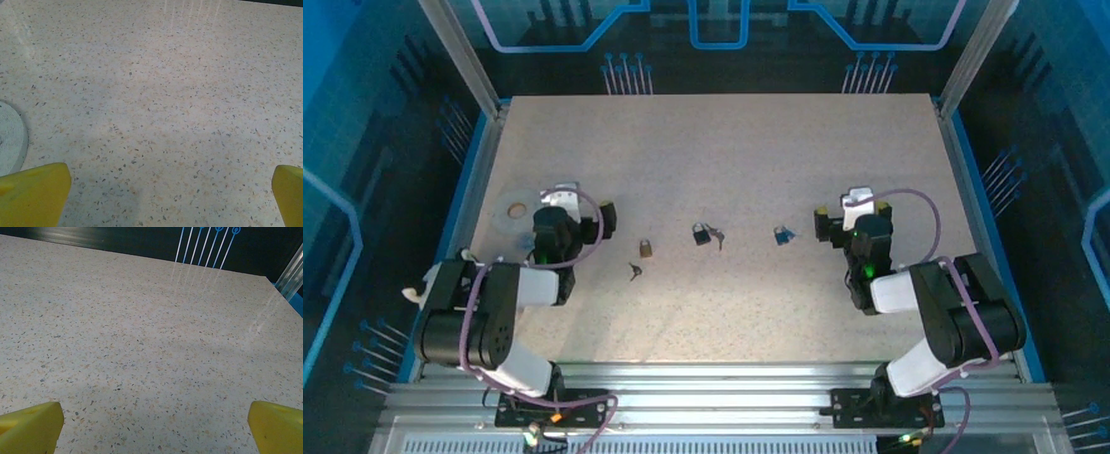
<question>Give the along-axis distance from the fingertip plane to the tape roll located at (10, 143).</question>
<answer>approximately 0.061 m</answer>
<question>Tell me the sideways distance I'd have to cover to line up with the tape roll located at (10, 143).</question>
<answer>left 0.130 m</answer>
